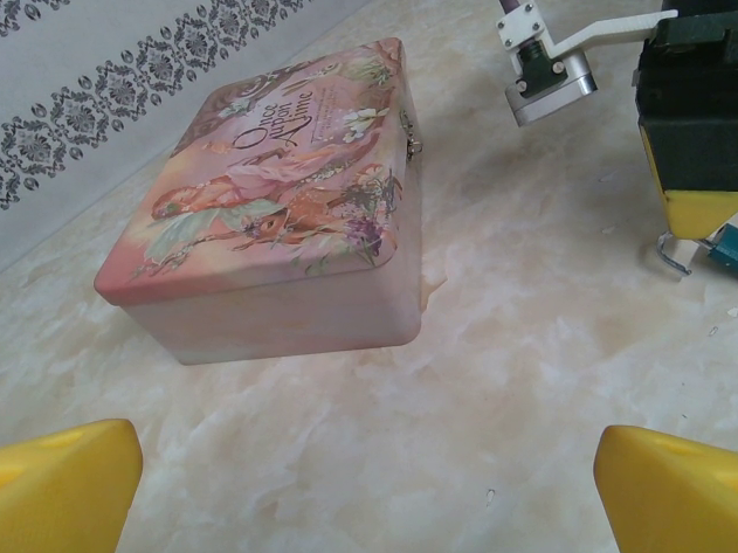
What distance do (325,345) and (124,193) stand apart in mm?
381

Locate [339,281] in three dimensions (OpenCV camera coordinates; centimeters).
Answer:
(-1.5, 0.2, 23.2)

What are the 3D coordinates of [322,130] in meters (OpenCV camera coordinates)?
(-0.031, -0.097, 0.306)

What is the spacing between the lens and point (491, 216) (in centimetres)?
32.6

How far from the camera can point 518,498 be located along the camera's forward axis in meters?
0.202

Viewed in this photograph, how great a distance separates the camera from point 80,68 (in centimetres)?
51.8

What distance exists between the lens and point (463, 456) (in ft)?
0.727

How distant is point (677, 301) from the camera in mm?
243

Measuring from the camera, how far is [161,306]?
26.1 centimetres

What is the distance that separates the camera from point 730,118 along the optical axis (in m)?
0.193

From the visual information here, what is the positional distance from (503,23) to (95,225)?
458 millimetres

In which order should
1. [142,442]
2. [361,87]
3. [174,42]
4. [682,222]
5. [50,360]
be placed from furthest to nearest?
[174,42] > [50,360] > [361,87] > [142,442] > [682,222]

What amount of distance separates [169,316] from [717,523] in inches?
10.38

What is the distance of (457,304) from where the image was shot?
0.284 metres

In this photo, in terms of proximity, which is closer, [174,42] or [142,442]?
[142,442]

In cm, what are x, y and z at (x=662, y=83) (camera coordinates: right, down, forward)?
(12.8, -8.4, 20.0)

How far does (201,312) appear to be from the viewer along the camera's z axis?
263 mm

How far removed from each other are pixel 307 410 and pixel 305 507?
2.09 inches

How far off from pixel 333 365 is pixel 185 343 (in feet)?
0.320

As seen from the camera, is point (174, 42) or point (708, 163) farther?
point (174, 42)

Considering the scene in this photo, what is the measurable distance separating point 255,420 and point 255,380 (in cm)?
2.8

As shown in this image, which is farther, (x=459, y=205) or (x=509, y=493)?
(x=459, y=205)

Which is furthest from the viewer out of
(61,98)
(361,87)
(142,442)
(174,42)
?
(174,42)
